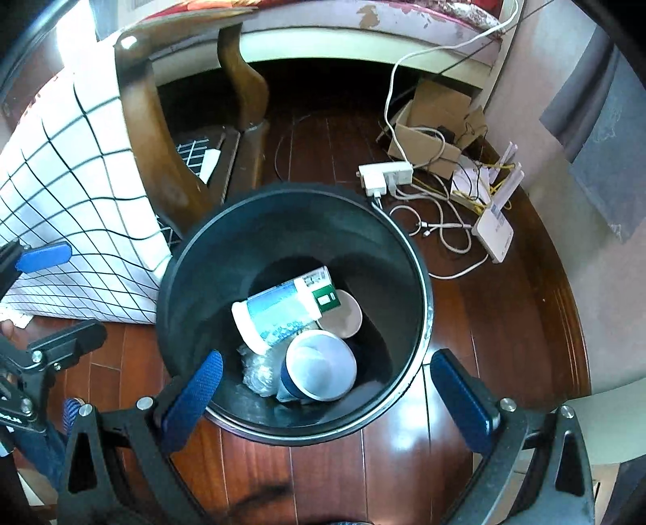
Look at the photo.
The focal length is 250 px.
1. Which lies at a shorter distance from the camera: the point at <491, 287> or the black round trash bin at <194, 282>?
the black round trash bin at <194, 282>
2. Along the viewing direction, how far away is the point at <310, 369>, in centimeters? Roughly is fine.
about 26 cm
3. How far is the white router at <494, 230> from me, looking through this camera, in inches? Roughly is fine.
about 20 in
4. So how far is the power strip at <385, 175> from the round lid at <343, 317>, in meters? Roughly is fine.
about 0.37 m
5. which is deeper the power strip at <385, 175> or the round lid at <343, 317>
the power strip
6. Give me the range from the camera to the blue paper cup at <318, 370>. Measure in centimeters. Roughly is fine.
about 26 cm
